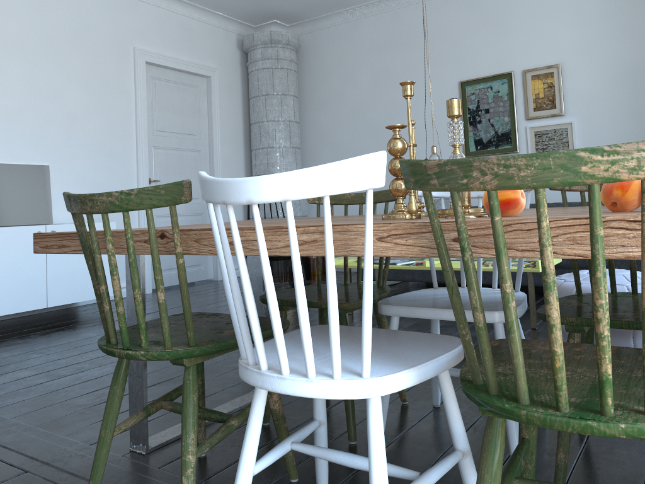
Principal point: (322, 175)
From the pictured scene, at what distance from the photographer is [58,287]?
4197mm

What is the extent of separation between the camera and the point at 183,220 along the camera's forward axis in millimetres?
6044

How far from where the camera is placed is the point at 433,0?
6063mm

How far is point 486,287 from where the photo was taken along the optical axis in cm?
491

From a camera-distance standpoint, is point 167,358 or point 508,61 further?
point 508,61

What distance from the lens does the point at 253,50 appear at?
6.68m

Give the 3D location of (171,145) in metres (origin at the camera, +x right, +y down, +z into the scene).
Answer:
(-1.63, -0.33, 5.98)

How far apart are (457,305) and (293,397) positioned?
1516 mm

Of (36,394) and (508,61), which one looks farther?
(508,61)

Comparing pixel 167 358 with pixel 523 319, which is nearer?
pixel 167 358

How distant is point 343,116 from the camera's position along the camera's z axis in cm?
668

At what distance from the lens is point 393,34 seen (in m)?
6.33

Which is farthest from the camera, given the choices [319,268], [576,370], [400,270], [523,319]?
[400,270]

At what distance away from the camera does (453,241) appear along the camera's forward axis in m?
0.93

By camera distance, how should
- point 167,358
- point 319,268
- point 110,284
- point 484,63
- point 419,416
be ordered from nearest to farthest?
point 167,358 < point 419,416 < point 319,268 < point 110,284 < point 484,63

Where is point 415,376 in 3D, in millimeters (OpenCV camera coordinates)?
(176, 379, 1048)

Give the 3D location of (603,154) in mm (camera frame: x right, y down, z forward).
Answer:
(368, -28, 726)

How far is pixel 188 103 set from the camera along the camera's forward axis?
623cm

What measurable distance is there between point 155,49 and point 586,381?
564 centimetres

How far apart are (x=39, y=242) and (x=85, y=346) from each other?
192 cm

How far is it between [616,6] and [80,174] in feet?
16.7

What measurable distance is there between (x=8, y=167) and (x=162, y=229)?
381cm

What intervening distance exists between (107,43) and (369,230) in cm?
508
